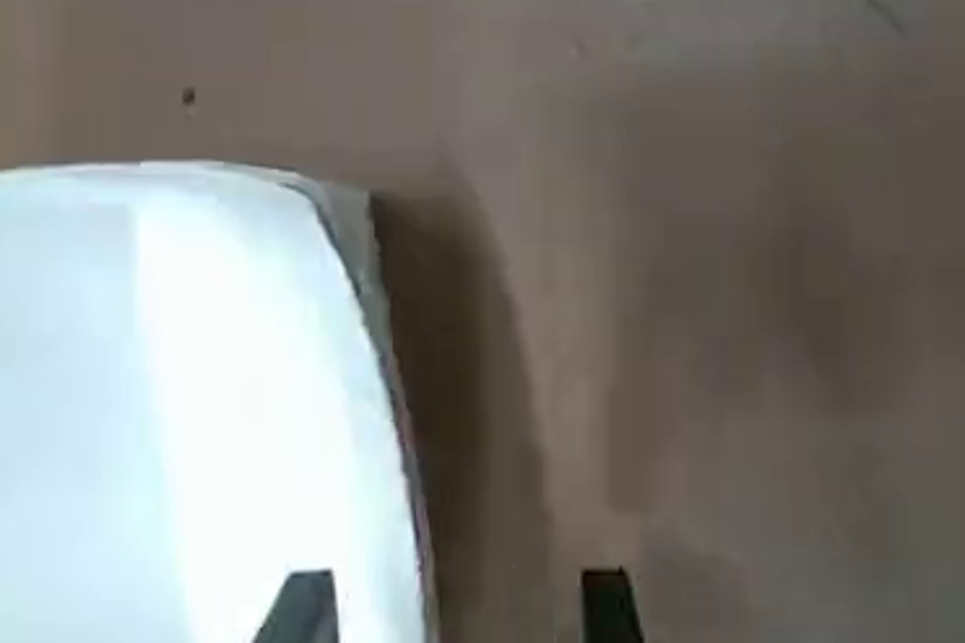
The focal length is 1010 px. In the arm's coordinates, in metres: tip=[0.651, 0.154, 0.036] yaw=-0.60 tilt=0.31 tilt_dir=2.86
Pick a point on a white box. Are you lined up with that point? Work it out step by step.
White box: pixel (152, 436)
Where the gripper would land: (463, 609)
Gap right in the picture ~ -0.047 m
Gap up in the picture ~ 0.027 m
Picture right, in the arm's axes = (cos(yaw), sin(yaw)) = (cos(-0.60), sin(-0.60)) = (0.825, -0.565)
Picture up, in the arm's axes = (-sin(yaw), cos(yaw)) = (0.565, 0.825)
Move = gap right * picture right + gap up * picture up = -0.047 * (0.825, -0.565) + 0.027 * (0.565, 0.825) = (-0.024, 0.049) m
New position = tip + move = (0.651, 0.154) + (-0.024, 0.049) = (0.627, 0.203) m
Distance to move = sqrt((-0.024)**2 + 0.049**2) = 0.055 m
Lined up (within 0.02 m)? 0.055 >= 0.02, so no
